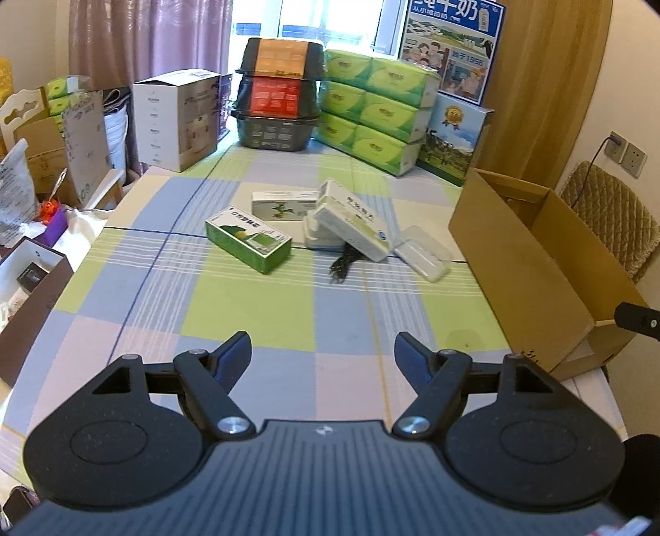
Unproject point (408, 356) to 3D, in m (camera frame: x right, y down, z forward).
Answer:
(0.034, 0.038, 0.119)

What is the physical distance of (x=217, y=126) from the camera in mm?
604

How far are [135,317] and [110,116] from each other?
1.32 m

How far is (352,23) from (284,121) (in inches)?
52.14

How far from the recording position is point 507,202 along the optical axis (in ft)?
1.63

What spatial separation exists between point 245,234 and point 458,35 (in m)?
0.64

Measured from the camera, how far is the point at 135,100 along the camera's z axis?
46.6 cm

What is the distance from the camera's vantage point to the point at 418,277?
0.43 meters

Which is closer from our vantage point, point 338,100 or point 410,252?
point 410,252

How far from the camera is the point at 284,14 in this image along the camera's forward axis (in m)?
1.27

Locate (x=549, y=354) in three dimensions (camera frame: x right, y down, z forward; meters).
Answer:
(0.260, 0.104, 0.274)

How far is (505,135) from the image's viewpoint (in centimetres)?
77.0

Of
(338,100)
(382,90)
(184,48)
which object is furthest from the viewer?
(184,48)

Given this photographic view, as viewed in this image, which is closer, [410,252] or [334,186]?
[334,186]

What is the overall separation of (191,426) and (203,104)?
0.62m

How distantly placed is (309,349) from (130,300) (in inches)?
8.84

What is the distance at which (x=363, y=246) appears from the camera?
1.392 feet

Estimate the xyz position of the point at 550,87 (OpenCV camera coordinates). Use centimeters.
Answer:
(70.4, -54.9, 64.4)

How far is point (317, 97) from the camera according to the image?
63.4 cm

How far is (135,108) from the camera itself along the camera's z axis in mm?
478

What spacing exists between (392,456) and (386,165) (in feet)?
2.21

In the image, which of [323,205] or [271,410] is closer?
[271,410]

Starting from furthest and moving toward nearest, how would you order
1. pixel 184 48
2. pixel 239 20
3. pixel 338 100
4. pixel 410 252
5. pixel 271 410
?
pixel 239 20
pixel 184 48
pixel 338 100
pixel 410 252
pixel 271 410
